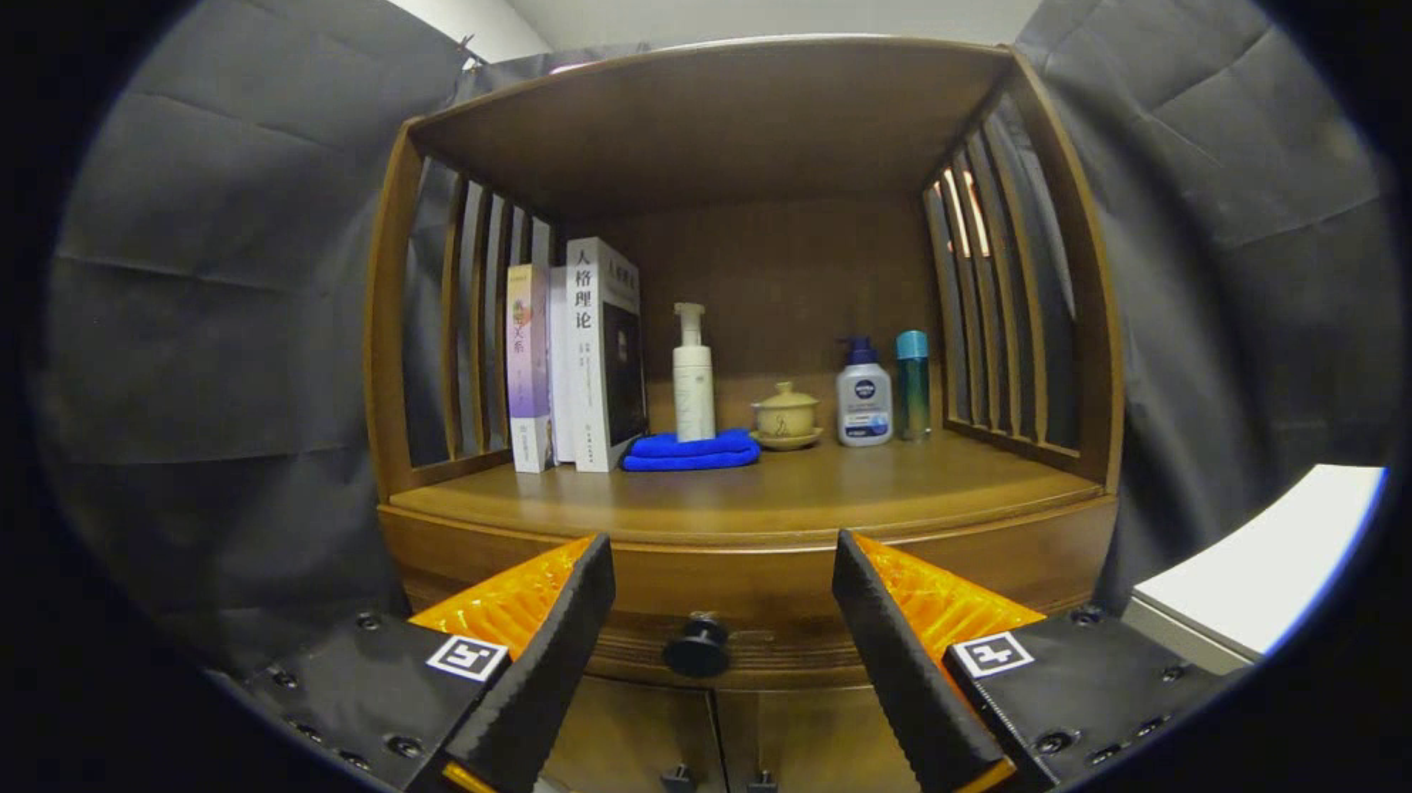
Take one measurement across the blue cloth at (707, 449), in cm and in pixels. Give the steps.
Physical size ≈ 13.1 cm
Edges: (627, 455), (759, 446)
Apparent size = √((759 − 627)² + (455 − 446)²) = 132 px
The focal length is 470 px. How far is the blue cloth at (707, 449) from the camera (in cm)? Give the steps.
Distance = focal length × physical size / apparent size = 470 × 13.1 / 132 = 46.6 cm
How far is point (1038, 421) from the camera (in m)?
0.320
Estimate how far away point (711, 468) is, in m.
0.439
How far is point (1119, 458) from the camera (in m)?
0.214
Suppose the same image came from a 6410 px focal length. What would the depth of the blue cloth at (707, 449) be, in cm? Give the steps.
Distance = focal length × physical size / apparent size = 6410 × 13.1 / 132 = 636.1 cm
